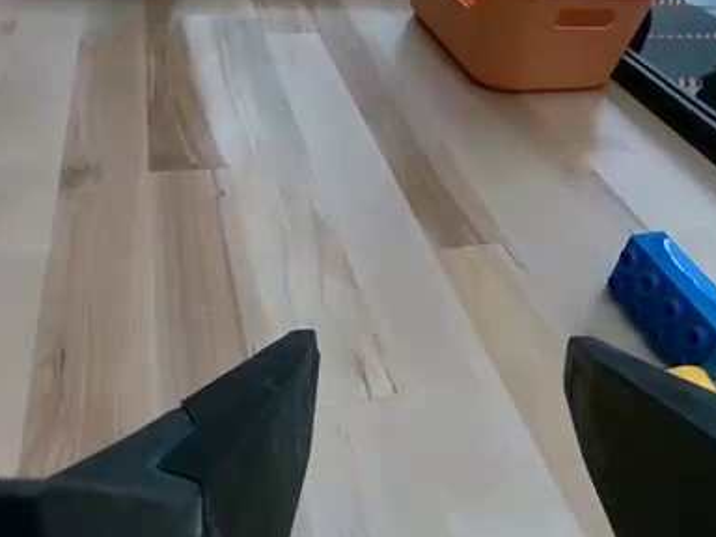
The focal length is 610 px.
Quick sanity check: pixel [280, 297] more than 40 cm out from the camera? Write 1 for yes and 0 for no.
0

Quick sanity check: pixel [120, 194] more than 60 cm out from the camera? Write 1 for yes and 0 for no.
0

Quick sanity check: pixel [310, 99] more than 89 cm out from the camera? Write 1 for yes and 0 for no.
0

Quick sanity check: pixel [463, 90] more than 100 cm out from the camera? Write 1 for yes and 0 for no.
0

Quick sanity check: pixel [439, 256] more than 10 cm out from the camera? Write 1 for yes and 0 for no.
1

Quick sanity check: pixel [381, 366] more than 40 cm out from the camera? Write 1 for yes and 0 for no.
0

